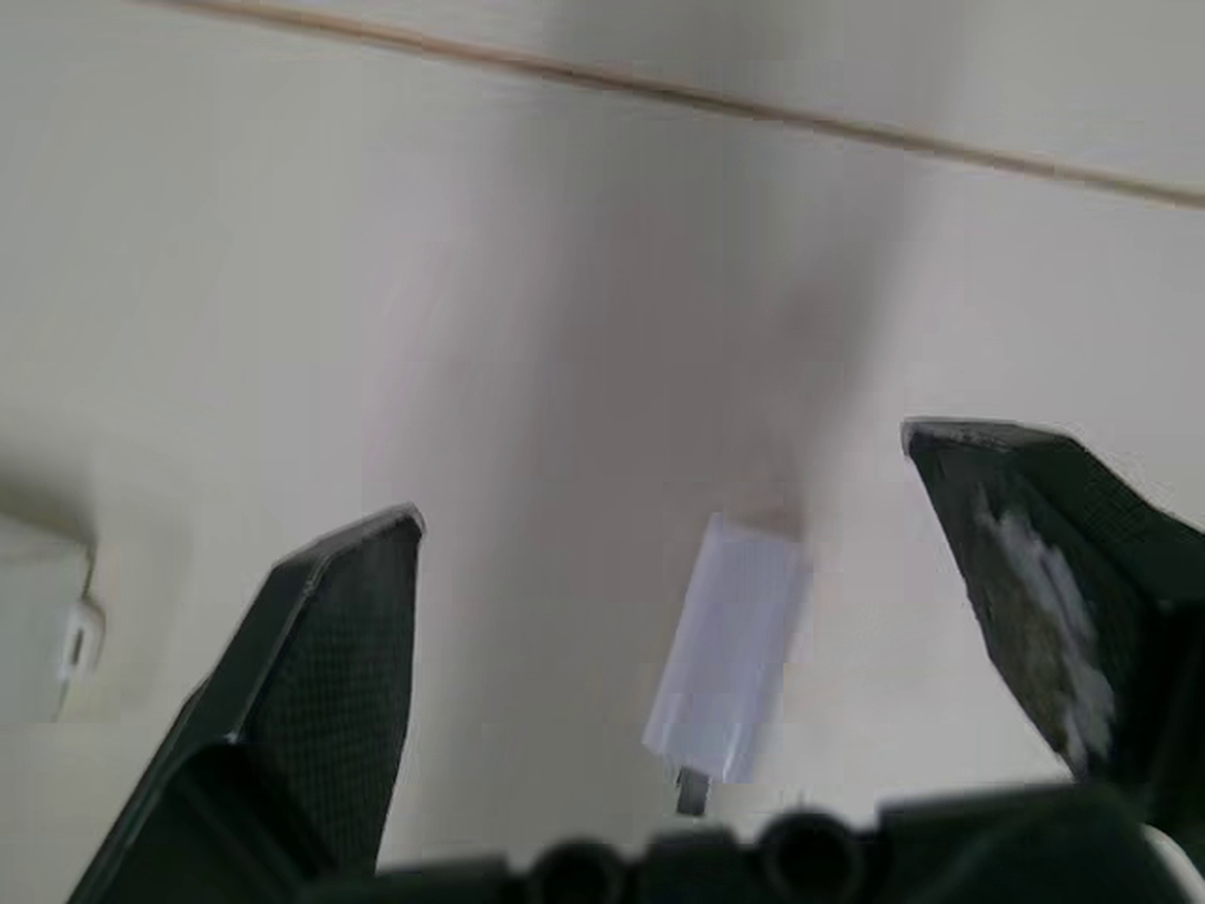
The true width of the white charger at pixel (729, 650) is 0.023 meters.
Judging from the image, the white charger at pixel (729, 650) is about 0.062 meters long.
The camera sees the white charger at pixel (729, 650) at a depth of 0.149 meters.
